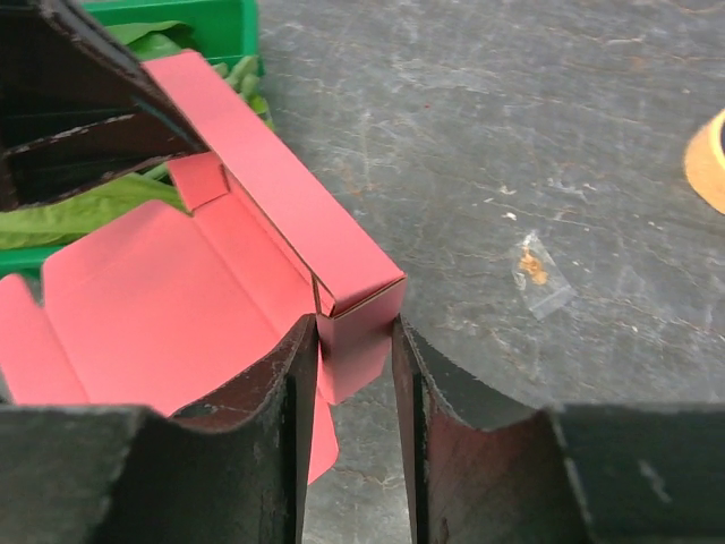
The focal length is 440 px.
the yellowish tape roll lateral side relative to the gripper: right
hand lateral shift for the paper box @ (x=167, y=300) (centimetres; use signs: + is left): +8.6
